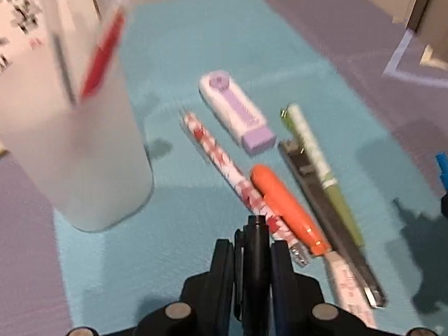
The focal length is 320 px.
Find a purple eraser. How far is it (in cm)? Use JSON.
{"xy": [260, 139], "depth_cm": 21.2}
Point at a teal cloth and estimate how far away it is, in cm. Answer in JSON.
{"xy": [122, 272], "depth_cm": 16.5}
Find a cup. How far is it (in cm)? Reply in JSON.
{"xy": [85, 155], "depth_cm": 13.0}
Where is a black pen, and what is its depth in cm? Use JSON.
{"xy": [255, 308], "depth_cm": 10.3}
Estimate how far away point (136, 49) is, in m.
0.28
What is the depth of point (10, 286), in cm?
14.8
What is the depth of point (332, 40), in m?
0.31
